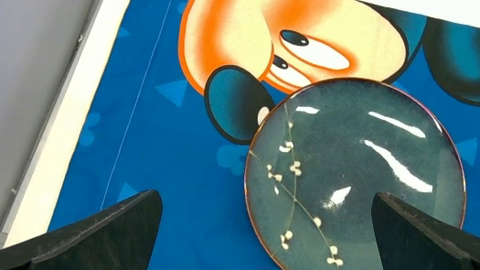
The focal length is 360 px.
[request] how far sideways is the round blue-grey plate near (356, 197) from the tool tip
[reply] It comes to 80 mm to the right.
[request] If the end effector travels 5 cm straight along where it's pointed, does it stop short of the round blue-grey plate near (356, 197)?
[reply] yes
